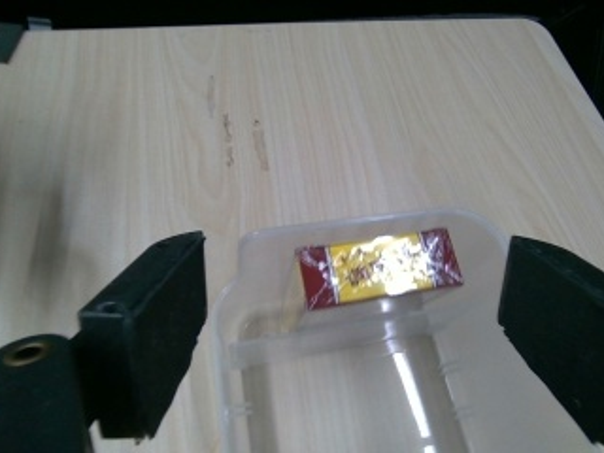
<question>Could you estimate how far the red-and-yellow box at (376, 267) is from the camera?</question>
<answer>Approximately 14.4 cm.</answer>
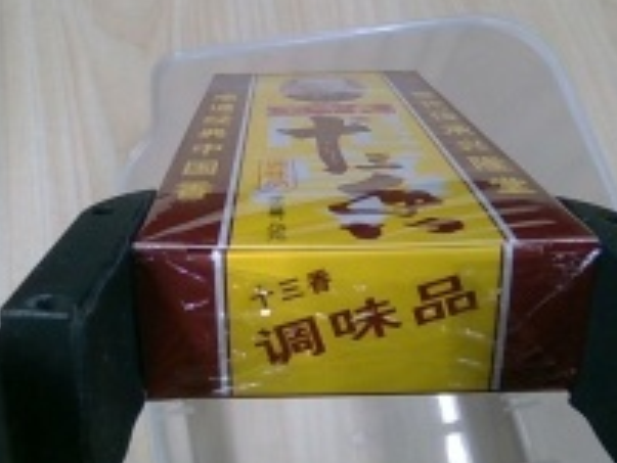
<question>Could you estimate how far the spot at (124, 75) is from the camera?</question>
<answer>Approximately 28.8 cm.</answer>
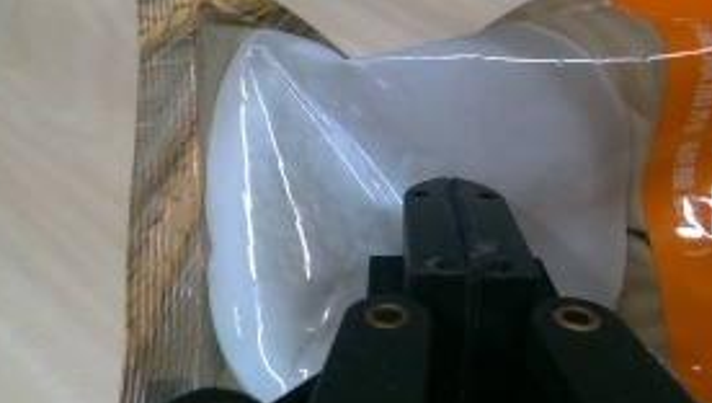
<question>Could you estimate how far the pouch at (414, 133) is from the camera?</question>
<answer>Approximately 12.0 cm.</answer>
